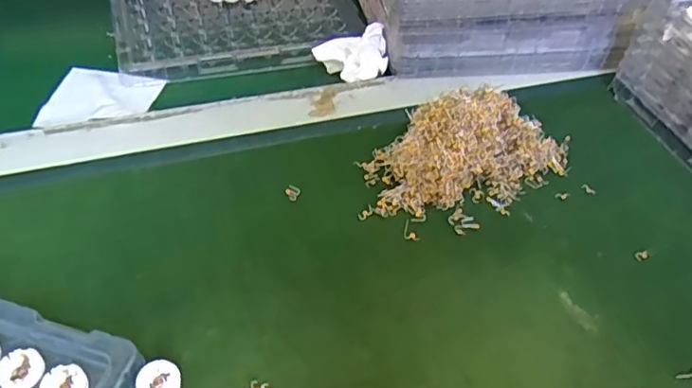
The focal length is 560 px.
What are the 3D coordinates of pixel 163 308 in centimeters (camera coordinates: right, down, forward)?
(-11.4, 7.2, 35.0)

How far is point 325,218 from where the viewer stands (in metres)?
0.41

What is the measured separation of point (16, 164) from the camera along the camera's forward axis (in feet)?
1.39

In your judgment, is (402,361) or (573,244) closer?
(402,361)

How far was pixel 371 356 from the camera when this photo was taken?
1.119ft

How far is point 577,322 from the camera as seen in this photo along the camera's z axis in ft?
1.22

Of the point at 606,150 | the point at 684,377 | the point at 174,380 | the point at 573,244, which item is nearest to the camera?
the point at 174,380

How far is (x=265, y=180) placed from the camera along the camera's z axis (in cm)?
43.0

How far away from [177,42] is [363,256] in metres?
0.32

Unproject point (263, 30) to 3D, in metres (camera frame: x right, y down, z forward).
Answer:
(-0.089, -0.175, 0.600)

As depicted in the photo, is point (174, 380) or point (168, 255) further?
point (168, 255)

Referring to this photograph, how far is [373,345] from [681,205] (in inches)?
11.35

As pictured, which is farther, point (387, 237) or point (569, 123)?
point (569, 123)

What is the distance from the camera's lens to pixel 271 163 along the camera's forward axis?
44.3 cm

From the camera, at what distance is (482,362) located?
0.34 metres

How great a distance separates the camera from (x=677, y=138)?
1.607ft

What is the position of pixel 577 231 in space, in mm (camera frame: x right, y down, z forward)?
(176, 28, 426)

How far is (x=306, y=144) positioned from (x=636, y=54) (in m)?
0.32

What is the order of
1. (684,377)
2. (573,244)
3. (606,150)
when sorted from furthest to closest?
(606,150), (573,244), (684,377)

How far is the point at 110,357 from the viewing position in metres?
0.31

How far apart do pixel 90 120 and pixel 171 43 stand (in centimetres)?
13.8

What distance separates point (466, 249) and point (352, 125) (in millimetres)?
156

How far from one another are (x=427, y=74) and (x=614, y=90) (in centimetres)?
18.1
